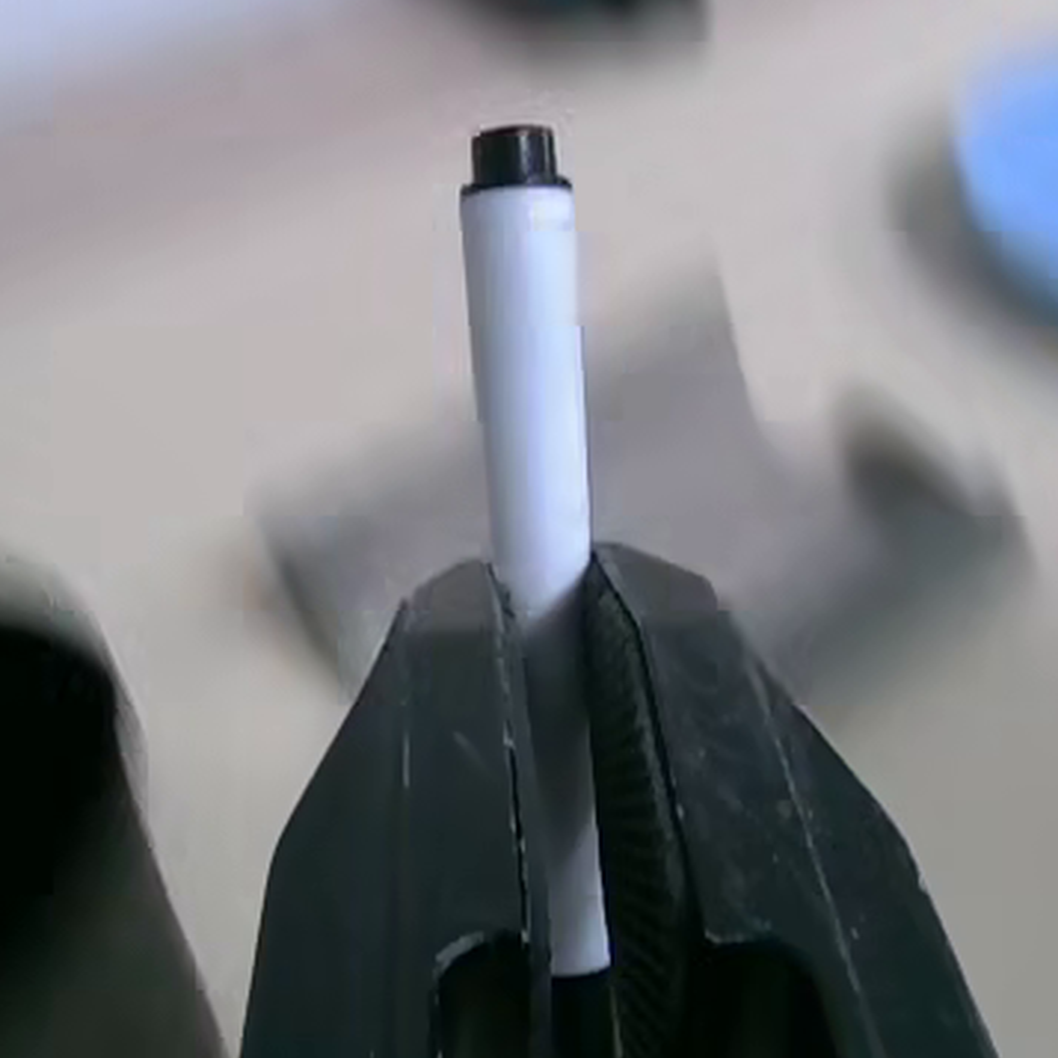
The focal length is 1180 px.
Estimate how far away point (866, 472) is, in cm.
32.7
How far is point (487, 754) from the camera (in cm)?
6.9
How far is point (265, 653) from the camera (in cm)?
30.5
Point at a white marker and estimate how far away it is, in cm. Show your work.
Position in the image: (526, 377)
Edges: (513, 128), (560, 977)
Apparent size = √((560 - 513)² + (977 - 128)²) = 850 px
Physical size ≈ 6.7 cm
Distance = focal length · physical size / apparent size = 1180 · 6.7 / 850 = 9.3 cm
